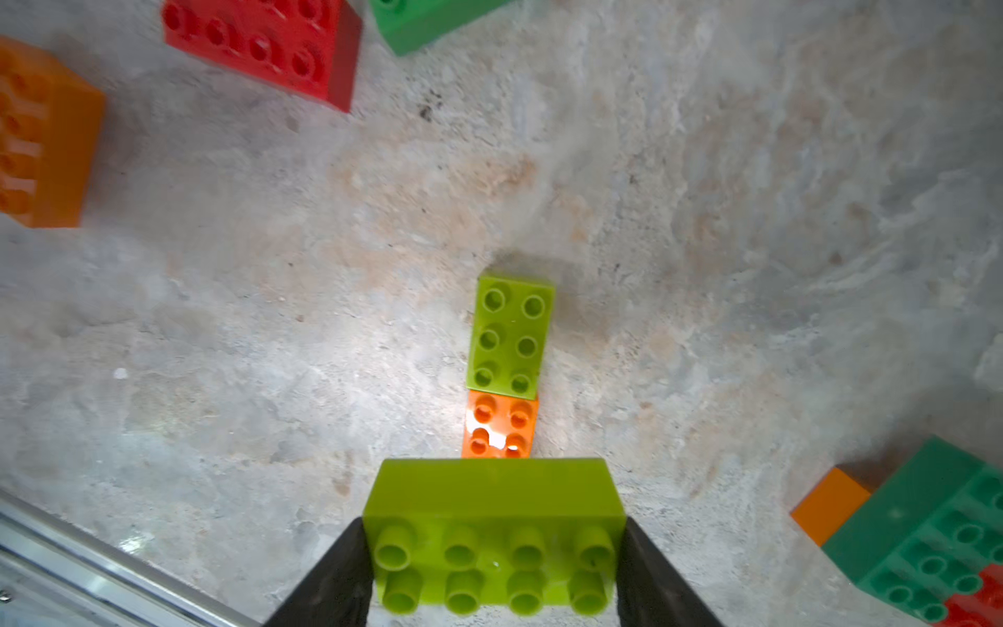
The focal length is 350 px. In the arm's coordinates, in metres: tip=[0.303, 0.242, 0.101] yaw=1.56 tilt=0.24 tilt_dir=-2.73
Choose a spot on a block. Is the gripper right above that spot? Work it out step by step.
Block: pixel (482, 532)
Where the gripper would land: (490, 530)
Offset right in the picture: about -0.001 m
Offset up in the picture: about 0.007 m
Picture right, in the arm's axes = (cos(yaw), sin(yaw)) = (cos(1.56), sin(1.56)) = (0.011, 1.000)
Picture up, in the arm's axes = (-sin(yaw), cos(yaw)) = (-1.000, 0.011)
Move = offset right * picture right + offset up * picture up = -0.001 * (0.011, 1.000) + 0.007 * (-1.000, 0.011) = (-0.007, -0.001) m
Goal = tip + move = (0.303, 0.242) + (-0.007, -0.001) = (0.296, 0.241) m
Distance to move = sqrt((-0.007)^2 + (-0.001)^2) = 0.007 m
Lined up (within 0.02 m)? 0.007 < 0.02, so yes
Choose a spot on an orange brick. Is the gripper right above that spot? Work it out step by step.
Orange brick: pixel (499, 425)
Where the gripper would land: (490, 530)
Offset right in the picture: about -0.002 m
Offset up in the picture: about -0.008 m, after correcting for the viewing angle (in raw pixels, the point is above the landing spot)
Picture right, in the arm's axes = (cos(yaw), sin(yaw)) = (cos(1.56), sin(1.56)) = (0.011, 1.000)
Picture up, in the arm's axes = (-sin(yaw), cos(yaw)) = (-1.000, 0.011)
Move = offset right * picture right + offset up * picture up = -0.002 * (0.011, 1.000) + (-0.008) * (-1.000, 0.011) = (0.008, -0.002) m
Goal = tip + move = (0.303, 0.242) + (0.008, -0.002) = (0.311, 0.240) m
Distance to move = sqrt(0.008^2 + (-0.002)^2) = 0.008 m
Lined up (within 0.02 m)? 0.008 < 0.02, so yes
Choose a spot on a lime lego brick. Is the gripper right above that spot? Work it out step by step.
Lime lego brick: pixel (513, 305)
Where the gripper would land: (490, 530)
Offset right in the picture: about 0.004 m
Offset up in the picture: about 0.045 m
Picture right, in the arm's axes = (cos(yaw), sin(yaw)) = (cos(1.56), sin(1.56)) = (0.011, 1.000)
Picture up, in the arm's axes = (-sin(yaw), cos(yaw)) = (-1.000, 0.011)
Move = offset right * picture right + offset up * picture up = 0.004 * (0.011, 1.000) + 0.045 * (-1.000, 0.011) = (-0.045, 0.004) m
Goal = tip + move = (0.303, 0.242) + (-0.045, 0.004) = (0.258, 0.246) m
Distance to move = sqrt((-0.045)^2 + 0.004^2) = 0.045 m
Lined up (within 0.02 m)? 0.045 >= 0.02, so no
